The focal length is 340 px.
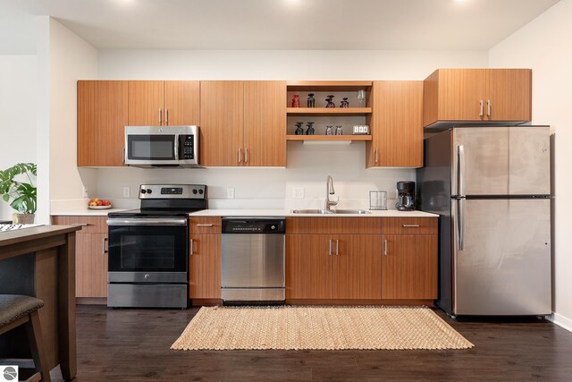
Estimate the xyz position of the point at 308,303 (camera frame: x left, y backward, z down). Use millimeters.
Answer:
(-214, -3152, 1057)

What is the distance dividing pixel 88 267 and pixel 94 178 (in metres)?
1.07

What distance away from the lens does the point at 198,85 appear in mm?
3410

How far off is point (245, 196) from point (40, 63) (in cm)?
226

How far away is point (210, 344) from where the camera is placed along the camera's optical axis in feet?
7.73

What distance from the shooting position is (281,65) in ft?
12.2

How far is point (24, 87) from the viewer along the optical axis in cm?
384

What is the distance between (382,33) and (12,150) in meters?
4.25

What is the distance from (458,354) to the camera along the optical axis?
2.25 m

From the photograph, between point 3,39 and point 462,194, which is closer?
point 462,194

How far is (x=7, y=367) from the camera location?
173 cm

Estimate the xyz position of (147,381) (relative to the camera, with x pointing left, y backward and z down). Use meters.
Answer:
(0.80, -1.94, 1.10)

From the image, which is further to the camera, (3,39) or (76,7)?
(3,39)

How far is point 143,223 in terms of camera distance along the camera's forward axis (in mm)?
3076

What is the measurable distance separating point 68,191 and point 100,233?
22.7 inches

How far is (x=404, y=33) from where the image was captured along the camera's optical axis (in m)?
3.30

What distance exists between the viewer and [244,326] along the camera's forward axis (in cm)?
265

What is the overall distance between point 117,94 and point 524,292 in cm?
416

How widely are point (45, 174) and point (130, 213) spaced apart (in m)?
0.82

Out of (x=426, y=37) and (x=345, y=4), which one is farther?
(x=426, y=37)

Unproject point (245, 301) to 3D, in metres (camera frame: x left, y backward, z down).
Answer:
(0.38, -3.10, 1.02)
